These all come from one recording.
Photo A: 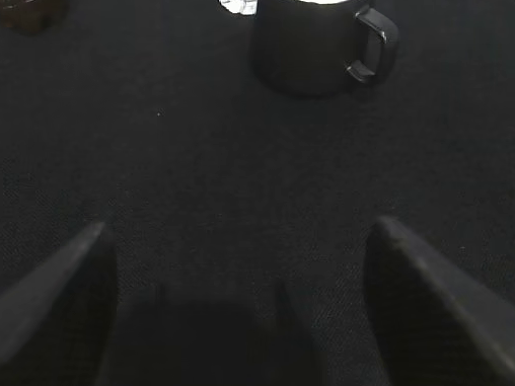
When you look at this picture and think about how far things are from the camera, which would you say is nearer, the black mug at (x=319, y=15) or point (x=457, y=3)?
The black mug at (x=319, y=15).
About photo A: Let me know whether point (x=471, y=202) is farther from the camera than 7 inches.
Yep.
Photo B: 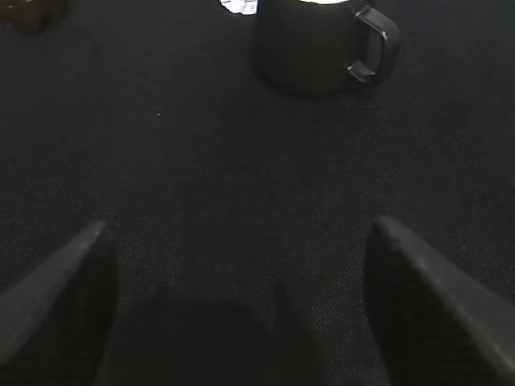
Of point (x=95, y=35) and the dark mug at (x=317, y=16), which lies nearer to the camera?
The dark mug at (x=317, y=16).
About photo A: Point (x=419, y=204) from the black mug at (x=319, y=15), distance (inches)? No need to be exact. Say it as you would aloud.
Five inches.
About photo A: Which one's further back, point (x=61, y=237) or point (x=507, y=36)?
Point (x=507, y=36).
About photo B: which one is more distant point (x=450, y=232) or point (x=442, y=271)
Point (x=450, y=232).
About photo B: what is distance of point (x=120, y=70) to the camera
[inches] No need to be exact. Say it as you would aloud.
Fourteen inches.
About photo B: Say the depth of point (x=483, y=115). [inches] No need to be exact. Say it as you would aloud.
Thirteen inches.
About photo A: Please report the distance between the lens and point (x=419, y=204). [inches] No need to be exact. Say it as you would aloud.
Twelve inches.
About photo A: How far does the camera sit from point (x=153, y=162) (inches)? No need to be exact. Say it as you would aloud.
Thirteen inches.
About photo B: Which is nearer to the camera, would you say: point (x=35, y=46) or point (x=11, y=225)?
Point (x=11, y=225).
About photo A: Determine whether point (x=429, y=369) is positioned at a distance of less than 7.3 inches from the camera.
Yep.
